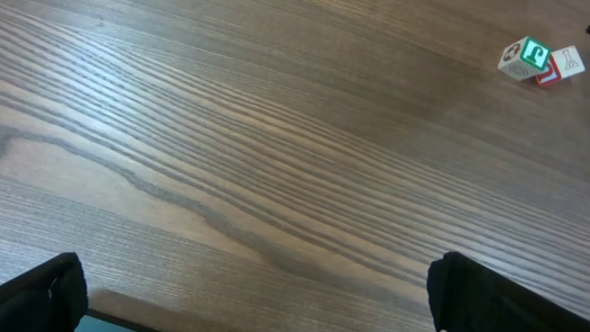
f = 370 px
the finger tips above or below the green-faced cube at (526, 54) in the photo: below
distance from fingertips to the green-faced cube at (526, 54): 40.7 centimetres
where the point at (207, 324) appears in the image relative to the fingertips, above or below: below
